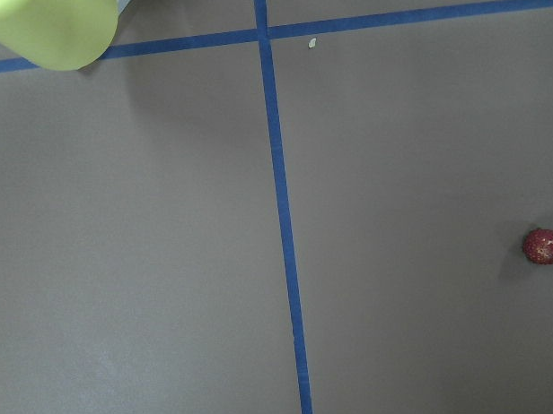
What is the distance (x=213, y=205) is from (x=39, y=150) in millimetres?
154

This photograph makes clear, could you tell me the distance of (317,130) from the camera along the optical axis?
13.92 inches

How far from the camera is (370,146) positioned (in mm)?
355

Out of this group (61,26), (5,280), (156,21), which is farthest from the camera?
(5,280)

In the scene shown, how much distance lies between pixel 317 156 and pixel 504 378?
0.269m

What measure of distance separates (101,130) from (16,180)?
0.087 m

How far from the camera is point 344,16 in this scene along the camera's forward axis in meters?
0.341

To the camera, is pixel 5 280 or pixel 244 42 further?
pixel 5 280

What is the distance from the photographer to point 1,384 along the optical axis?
0.386 metres

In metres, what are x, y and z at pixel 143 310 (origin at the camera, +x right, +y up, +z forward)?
(-0.120, -0.093, 0.376)

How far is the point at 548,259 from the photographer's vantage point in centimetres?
33.8

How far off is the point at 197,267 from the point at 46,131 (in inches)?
6.77

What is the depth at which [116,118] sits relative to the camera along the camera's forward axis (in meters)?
0.353

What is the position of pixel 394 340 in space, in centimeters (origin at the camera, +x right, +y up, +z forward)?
(10.7, -12.1, 37.7)

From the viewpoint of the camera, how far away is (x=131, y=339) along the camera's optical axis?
1.244ft

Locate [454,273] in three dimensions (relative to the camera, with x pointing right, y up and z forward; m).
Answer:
(0.158, -0.059, 0.369)

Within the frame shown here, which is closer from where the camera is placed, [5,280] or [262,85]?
[262,85]

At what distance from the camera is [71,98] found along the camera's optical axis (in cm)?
35.1

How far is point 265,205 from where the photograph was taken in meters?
0.362

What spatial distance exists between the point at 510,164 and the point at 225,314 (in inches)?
11.04

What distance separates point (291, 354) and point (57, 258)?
0.739 feet

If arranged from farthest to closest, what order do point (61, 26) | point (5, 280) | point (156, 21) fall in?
point (5, 280), point (156, 21), point (61, 26)

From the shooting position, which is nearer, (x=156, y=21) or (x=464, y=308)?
(x=156, y=21)
